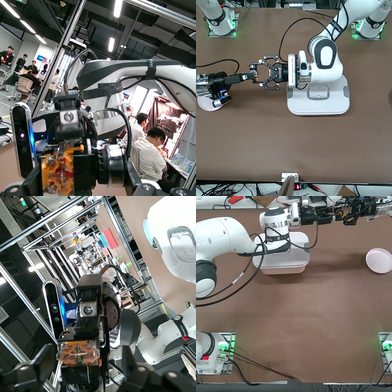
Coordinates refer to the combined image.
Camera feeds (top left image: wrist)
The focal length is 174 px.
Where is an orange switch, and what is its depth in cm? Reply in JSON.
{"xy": [57, 173], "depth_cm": 12.4}
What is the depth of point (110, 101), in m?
0.368
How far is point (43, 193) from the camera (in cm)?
13.5
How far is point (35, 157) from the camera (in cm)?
20.5
